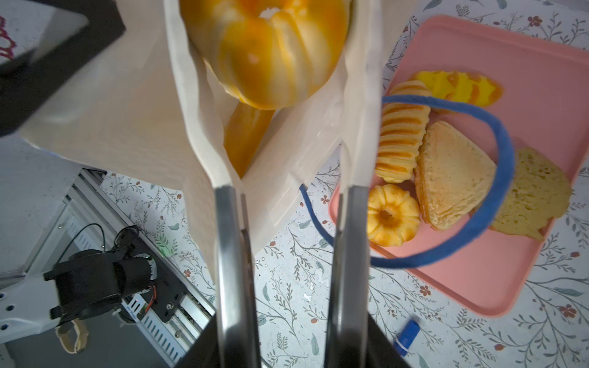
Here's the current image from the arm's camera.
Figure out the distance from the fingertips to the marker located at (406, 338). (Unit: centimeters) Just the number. 30.0
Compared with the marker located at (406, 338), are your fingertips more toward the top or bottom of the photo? top
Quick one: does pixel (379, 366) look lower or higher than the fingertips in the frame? lower
